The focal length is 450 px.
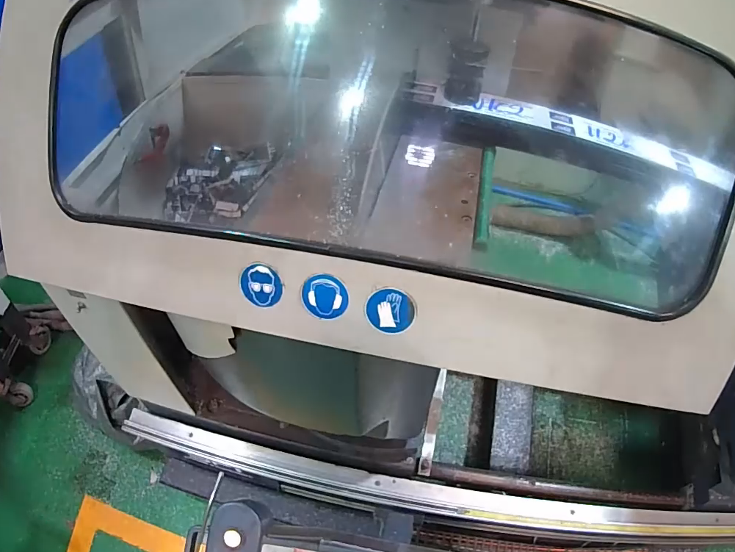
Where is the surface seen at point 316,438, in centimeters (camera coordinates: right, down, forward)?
(-12.7, 38.0, 101.7)

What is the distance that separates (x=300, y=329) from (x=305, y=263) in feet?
0.241

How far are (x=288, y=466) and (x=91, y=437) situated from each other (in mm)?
1172

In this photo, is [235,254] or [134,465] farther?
[134,465]

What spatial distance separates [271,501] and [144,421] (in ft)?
1.557

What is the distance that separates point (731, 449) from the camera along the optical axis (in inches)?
34.88

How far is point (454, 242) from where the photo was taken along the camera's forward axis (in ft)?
1.857

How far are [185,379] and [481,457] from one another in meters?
1.028

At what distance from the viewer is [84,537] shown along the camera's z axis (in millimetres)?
1360

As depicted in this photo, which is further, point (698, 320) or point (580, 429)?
point (580, 429)

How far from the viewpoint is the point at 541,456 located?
155.2 cm

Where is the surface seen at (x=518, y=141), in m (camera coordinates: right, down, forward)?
(0.246, -0.232, 0.709)

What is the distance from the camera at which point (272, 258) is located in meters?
0.437

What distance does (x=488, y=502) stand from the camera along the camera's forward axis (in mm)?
994

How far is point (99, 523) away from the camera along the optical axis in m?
1.380

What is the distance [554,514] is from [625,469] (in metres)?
0.708

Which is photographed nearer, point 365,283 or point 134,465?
point 365,283

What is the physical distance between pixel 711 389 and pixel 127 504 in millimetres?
1874

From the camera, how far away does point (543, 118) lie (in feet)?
2.353

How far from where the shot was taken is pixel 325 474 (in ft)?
3.448

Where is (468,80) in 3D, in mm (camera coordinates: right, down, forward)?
(164, -340, 713)
